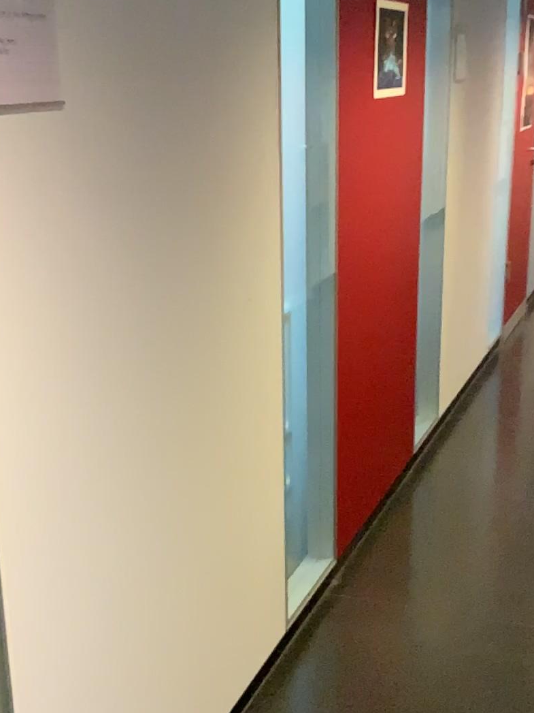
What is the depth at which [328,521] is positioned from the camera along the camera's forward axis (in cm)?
337

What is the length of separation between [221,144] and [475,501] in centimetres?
214

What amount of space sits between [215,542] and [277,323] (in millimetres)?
723

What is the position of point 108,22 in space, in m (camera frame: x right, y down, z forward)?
(-0.26, -0.55, 1.82)

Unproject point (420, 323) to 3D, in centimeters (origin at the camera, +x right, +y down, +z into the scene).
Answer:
(60, -13, 422)

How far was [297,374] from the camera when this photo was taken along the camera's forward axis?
122 inches

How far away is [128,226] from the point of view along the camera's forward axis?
1936 millimetres

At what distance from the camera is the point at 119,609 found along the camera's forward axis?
199 cm

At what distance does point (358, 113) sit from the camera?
3330 mm

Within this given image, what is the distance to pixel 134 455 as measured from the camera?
2016mm

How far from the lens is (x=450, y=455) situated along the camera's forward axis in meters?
4.48

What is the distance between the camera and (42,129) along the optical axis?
5.45 ft

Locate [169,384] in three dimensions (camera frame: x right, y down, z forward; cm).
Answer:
(-19, 6, 214)

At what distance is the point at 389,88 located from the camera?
11.7ft
